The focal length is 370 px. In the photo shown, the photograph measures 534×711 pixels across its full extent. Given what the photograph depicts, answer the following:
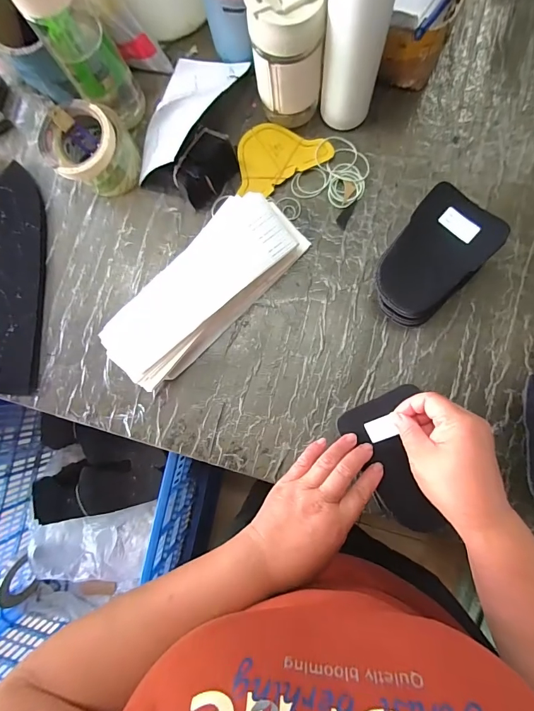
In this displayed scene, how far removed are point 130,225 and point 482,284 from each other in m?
0.477

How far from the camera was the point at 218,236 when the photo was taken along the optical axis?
47.3cm

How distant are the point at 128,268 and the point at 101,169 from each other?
125mm

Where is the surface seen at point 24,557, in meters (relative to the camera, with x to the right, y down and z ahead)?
(-0.581, 0.485, 0.887)

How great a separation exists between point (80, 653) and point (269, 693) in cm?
18.1

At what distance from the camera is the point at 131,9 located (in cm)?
46.7

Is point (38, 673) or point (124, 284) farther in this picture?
point (124, 284)

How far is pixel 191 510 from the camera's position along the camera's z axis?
36.80 inches

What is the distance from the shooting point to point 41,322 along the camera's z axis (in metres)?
0.520

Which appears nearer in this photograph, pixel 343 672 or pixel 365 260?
pixel 343 672

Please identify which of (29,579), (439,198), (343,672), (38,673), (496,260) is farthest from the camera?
(29,579)

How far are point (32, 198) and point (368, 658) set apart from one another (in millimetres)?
645

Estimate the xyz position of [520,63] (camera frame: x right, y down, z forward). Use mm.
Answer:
(331, -382, 484)

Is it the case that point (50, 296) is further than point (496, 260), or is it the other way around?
point (50, 296)

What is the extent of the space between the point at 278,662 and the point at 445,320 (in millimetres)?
405

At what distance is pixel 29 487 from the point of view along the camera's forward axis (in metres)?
0.884

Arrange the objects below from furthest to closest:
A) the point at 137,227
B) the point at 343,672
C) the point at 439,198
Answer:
the point at 137,227
the point at 439,198
the point at 343,672

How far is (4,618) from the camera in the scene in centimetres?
86.2

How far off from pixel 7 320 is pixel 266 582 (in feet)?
1.568

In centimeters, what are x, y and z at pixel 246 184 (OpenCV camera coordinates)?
(-2.8, -23.0, 49.9)

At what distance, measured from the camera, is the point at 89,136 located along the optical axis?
0.504m

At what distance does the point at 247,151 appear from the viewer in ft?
1.648

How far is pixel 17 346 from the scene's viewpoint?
1.675ft
